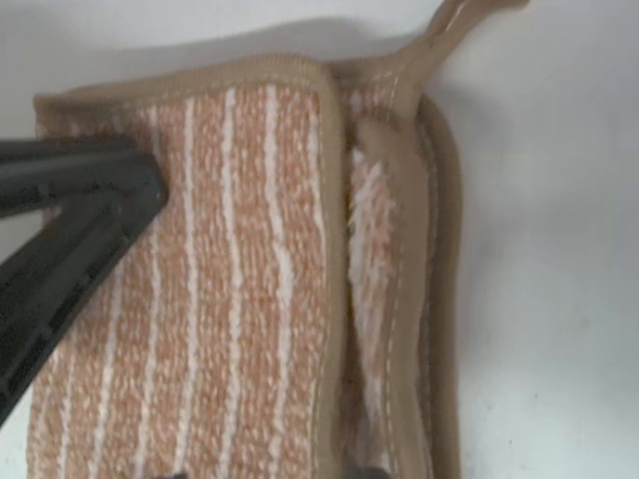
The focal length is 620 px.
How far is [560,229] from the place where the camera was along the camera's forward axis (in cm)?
15.1

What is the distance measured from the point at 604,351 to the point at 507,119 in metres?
0.050

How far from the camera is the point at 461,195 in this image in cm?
15.5

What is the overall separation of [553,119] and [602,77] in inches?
0.50

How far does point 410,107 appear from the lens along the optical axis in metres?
0.149

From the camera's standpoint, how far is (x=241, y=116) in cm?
15.8

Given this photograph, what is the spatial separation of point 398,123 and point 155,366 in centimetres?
9.2

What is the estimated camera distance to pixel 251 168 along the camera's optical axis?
0.159 m

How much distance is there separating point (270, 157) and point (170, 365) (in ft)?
0.206

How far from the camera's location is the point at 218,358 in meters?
0.169

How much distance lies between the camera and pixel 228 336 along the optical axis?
0.167 metres

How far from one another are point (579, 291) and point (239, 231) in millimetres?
77

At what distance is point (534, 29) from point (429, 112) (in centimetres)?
2.9

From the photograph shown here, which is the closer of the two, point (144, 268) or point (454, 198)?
point (454, 198)

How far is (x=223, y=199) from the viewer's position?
16.3cm

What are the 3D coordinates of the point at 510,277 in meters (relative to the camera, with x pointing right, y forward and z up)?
(0.041, 0.155, -0.006)

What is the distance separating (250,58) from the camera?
0.508 feet

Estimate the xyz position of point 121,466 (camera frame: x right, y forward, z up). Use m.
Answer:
(-0.058, 0.183, -0.060)

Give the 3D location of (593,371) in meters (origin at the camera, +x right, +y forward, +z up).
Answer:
(0.056, 0.152, -0.024)

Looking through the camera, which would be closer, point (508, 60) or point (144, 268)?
point (508, 60)

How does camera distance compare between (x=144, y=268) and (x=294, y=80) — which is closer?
(x=294, y=80)
